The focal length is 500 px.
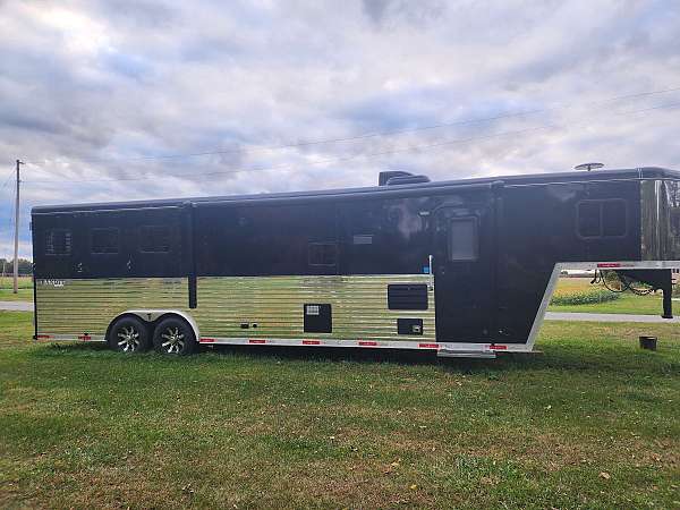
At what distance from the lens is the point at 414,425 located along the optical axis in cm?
554

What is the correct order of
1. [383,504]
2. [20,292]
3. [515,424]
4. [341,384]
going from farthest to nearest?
[20,292] > [341,384] > [515,424] > [383,504]

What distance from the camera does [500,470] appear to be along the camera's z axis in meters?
4.35

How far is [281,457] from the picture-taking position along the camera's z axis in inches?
185

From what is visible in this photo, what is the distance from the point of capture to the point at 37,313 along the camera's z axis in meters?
9.90

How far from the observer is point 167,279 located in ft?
31.0

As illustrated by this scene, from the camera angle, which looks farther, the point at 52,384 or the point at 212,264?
the point at 212,264

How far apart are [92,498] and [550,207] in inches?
274

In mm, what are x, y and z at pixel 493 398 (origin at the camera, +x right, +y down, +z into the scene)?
(1992, 1859, 6500)

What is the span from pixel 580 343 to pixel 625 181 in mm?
4521

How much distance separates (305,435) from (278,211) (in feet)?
15.4

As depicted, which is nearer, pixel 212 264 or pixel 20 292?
pixel 212 264

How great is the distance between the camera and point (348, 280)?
8.60m

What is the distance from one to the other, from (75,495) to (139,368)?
440 cm

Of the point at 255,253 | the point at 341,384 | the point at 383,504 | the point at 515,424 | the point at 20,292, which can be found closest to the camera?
the point at 383,504

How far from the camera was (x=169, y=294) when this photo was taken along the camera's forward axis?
372 inches

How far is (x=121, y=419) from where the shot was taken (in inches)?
228

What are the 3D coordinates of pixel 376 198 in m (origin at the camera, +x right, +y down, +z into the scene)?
(0.62, -0.95, 8.50)

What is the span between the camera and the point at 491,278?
26.0 feet

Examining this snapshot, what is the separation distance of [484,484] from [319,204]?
18.6ft

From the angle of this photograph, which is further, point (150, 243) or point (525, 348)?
point (150, 243)

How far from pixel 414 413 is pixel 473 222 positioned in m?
3.42

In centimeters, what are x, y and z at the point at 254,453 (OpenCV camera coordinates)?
(-82, 189, 477)
